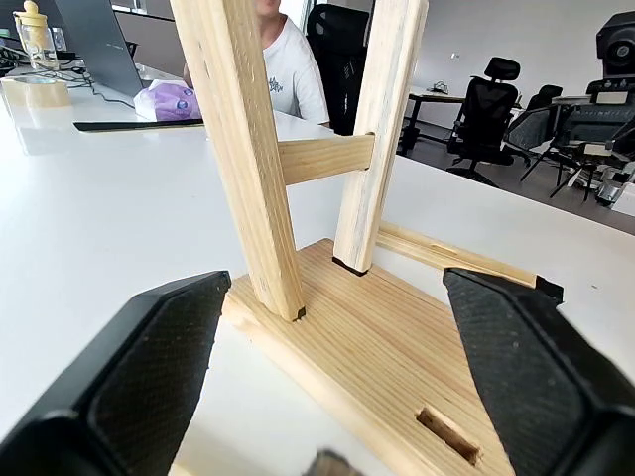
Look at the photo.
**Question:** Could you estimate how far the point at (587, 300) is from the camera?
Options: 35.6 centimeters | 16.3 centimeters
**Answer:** 35.6 centimeters

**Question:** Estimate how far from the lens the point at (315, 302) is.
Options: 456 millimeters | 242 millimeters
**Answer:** 242 millimeters

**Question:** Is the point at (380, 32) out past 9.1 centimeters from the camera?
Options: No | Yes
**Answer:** Yes

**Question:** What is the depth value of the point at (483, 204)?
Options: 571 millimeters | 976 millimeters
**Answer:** 571 millimeters

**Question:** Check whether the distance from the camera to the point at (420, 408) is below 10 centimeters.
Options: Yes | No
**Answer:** No

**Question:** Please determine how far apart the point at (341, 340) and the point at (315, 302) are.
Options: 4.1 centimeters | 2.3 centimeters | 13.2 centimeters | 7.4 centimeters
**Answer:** 4.1 centimeters

